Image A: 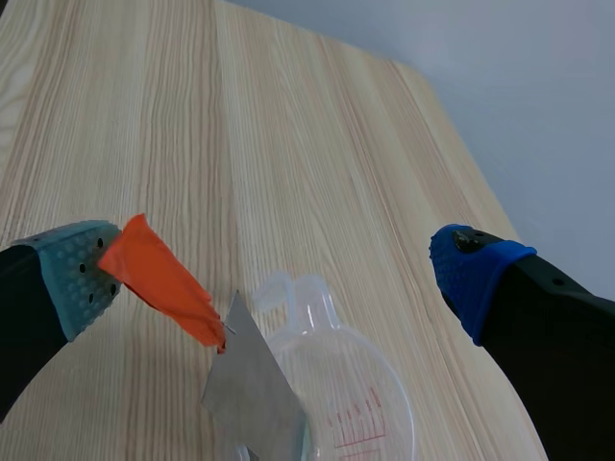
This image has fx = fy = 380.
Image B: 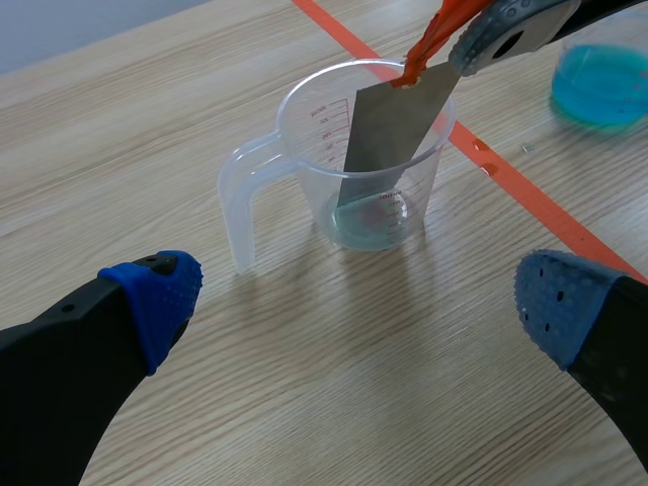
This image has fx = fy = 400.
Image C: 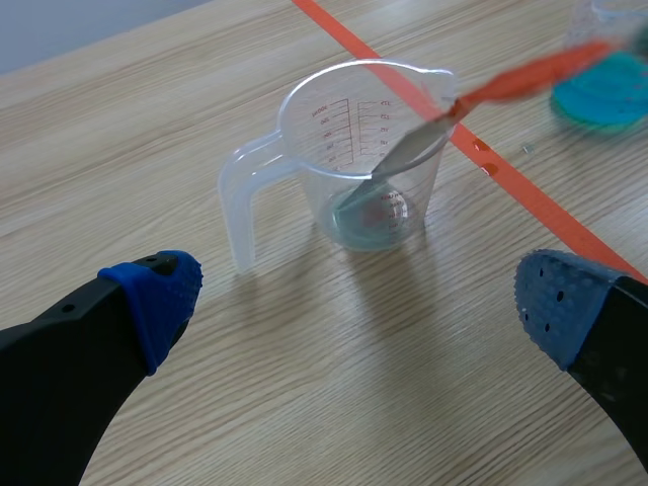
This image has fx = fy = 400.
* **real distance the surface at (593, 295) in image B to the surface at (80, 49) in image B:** 57.3 cm
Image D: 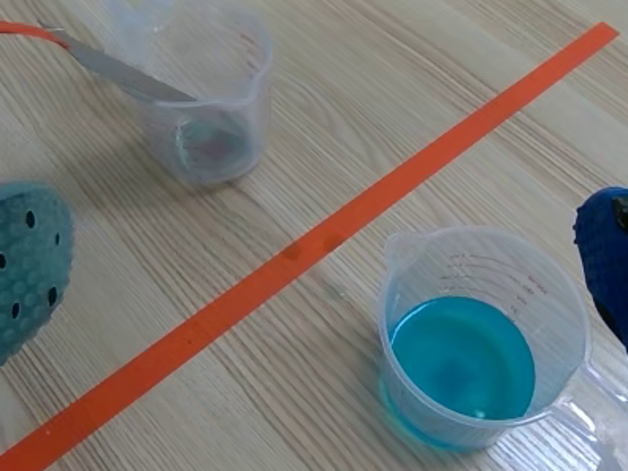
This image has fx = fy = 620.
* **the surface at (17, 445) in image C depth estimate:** 6.2 cm
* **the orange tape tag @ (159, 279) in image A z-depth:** 9.3 cm
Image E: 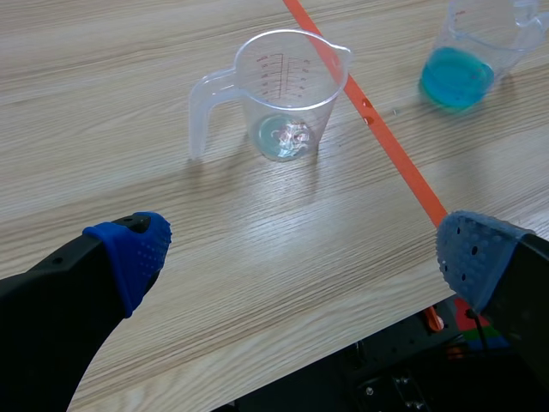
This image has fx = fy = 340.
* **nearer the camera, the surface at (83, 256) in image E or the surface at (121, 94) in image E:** the surface at (83, 256) in image E
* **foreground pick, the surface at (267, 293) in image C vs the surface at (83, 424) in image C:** the surface at (83, 424) in image C
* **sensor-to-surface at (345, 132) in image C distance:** 26.4 cm
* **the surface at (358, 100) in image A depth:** 54.0 cm
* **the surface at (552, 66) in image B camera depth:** 34.9 cm
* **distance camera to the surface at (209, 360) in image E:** 25.9 cm
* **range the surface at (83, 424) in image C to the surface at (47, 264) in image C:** 27.6 cm
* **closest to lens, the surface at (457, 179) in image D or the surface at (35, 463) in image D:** the surface at (35, 463) in image D
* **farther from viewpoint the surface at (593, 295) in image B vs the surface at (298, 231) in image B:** the surface at (298, 231) in image B
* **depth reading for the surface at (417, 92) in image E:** 39.5 cm
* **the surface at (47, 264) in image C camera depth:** 29.5 cm
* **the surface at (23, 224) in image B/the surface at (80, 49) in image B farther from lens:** the surface at (80, 49) in image B
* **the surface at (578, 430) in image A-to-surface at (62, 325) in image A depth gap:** 2.1 cm
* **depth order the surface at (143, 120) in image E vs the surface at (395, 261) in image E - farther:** the surface at (143, 120) in image E
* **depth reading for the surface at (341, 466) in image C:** 20.2 cm
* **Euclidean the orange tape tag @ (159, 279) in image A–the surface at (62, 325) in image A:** 2.4 cm
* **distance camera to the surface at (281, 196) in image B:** 30.4 cm
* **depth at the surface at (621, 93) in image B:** 27.6 cm
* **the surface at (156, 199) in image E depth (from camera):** 31.5 cm
